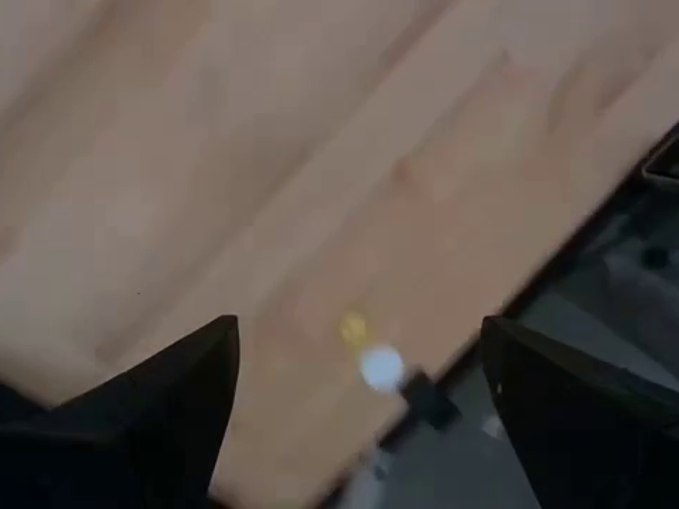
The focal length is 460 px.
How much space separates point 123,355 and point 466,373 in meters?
0.261

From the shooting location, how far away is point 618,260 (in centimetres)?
36.4

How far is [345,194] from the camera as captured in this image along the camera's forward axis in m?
0.308

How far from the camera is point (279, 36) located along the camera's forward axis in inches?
10.59

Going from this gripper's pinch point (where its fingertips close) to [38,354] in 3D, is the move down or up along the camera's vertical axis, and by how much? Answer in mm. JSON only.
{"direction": "down", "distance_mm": 42}

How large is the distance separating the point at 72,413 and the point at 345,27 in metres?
0.273

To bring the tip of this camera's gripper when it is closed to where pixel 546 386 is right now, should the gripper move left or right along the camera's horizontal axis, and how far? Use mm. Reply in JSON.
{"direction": "right", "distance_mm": 30}

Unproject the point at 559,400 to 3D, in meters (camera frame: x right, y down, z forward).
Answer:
(0.037, 0.025, 0.078)

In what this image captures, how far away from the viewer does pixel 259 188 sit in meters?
0.290

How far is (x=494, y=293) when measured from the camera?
14.35 inches

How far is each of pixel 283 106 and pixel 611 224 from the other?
274mm

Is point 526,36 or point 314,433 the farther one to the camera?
point 314,433

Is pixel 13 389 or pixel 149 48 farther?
pixel 13 389

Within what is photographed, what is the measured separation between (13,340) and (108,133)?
5.51 inches

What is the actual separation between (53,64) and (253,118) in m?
0.110

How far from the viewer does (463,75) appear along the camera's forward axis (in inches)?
12.14

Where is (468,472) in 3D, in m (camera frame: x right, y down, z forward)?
(0.115, 0.196, 0.410)

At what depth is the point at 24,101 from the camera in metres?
0.241

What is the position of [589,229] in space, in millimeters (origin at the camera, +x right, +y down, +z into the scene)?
(200, -20, 374)

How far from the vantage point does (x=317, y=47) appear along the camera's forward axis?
277mm

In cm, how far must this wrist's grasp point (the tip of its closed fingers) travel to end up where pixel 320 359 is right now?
23.5

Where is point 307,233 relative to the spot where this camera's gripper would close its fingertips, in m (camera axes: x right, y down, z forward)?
(-0.028, -0.034, 0.198)

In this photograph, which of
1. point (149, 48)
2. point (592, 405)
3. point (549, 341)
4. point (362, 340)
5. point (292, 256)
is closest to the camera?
point (592, 405)

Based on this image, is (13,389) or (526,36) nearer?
(13,389)

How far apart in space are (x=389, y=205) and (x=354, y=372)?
0.129m

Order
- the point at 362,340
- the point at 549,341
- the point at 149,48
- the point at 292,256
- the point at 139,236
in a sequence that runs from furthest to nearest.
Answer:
the point at 362,340 → the point at 292,256 → the point at 139,236 → the point at 149,48 → the point at 549,341

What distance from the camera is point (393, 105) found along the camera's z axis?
0.300m
